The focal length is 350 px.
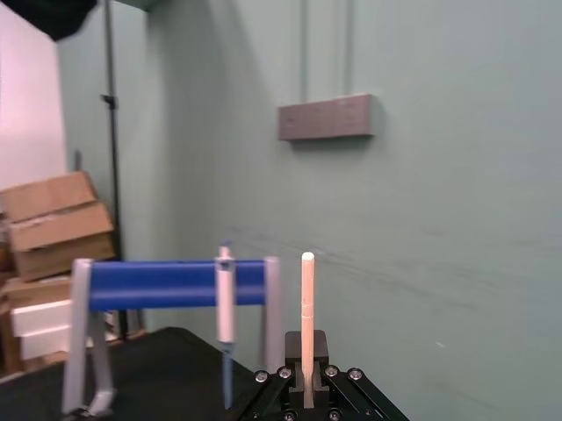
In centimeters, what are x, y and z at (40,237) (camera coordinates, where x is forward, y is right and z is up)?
(150.4, -107.0, -9.3)

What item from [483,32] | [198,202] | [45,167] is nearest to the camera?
[483,32]

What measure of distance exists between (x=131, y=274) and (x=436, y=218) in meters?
0.566

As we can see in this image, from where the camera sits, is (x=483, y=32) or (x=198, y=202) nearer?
(x=483, y=32)

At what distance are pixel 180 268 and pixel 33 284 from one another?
142.1 centimetres

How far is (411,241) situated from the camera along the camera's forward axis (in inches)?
28.71

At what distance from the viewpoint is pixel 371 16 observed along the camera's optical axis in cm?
73.9

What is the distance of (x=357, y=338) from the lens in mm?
846

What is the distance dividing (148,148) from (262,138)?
0.719 metres

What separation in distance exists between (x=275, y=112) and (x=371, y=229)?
0.424 metres

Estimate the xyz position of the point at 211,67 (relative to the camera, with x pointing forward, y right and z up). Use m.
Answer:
(1.136, -0.242, 0.493)

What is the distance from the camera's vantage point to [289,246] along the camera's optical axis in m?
0.974

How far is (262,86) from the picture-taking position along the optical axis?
98.4cm

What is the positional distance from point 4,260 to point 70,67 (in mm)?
1169

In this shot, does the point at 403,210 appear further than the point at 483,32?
Yes

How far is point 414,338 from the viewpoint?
0.744 meters

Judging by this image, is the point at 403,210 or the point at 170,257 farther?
the point at 170,257

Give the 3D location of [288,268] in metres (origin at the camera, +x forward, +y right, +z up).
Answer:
(0.985, 0.011, -0.150)

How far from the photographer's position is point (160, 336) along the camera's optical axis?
32.90 inches

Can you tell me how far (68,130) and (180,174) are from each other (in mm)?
1391

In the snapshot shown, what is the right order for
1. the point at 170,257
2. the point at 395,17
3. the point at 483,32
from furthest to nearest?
the point at 170,257
the point at 395,17
the point at 483,32

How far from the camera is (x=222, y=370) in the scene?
0.708 meters

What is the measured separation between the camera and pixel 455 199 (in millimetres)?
662
